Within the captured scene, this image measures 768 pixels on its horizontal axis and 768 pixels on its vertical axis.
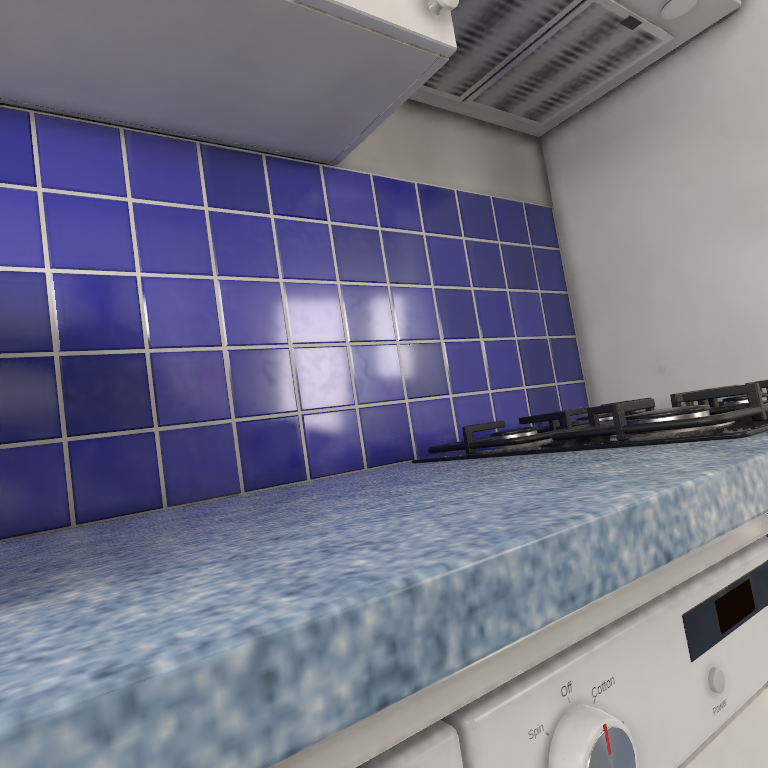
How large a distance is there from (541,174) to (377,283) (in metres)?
0.628

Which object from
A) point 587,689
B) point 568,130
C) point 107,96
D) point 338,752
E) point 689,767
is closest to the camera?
point 338,752

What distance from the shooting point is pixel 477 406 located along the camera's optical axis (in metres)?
1.105

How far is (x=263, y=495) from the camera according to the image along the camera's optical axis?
28.67 inches

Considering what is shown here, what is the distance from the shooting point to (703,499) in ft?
1.102

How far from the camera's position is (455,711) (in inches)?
10.77

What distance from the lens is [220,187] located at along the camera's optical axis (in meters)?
0.863

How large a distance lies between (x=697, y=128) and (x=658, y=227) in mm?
192

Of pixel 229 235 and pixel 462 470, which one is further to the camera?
pixel 229 235

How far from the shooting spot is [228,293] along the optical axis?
0.843 meters

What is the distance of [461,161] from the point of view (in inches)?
47.52

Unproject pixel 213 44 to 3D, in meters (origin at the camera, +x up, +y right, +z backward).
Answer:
(0.402, -0.202, -0.663)

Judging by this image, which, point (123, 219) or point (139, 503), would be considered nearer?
point (139, 503)

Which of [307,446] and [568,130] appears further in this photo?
[568,130]

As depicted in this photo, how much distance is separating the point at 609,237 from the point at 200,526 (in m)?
1.113

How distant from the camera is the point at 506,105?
1199 mm

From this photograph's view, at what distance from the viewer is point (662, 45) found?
1075 mm

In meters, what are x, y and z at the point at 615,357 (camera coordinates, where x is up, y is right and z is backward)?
(0.060, 0.523, -1.262)

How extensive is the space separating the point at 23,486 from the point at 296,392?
38.0 centimetres

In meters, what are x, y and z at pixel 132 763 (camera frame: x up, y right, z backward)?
(-0.099, -0.066, -0.146)

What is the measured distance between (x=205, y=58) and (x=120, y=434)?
1.582 feet

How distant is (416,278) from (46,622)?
36.04 inches

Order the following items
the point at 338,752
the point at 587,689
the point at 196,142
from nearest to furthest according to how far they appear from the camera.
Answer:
the point at 338,752 < the point at 587,689 < the point at 196,142
